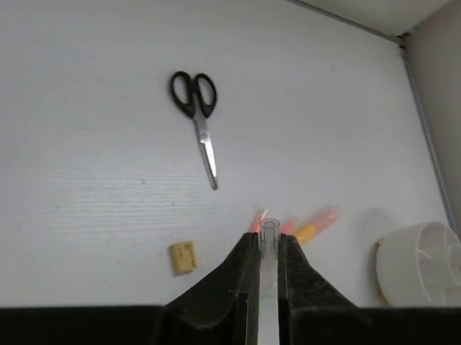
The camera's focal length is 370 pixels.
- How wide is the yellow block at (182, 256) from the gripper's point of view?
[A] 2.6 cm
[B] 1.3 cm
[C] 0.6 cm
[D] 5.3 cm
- A
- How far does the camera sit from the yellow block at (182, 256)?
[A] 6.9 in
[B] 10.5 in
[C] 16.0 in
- C
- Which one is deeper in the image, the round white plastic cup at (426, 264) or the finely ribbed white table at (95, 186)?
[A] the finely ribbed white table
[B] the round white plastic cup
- B
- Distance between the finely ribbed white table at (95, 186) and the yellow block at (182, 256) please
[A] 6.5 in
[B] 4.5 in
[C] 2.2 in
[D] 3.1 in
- B
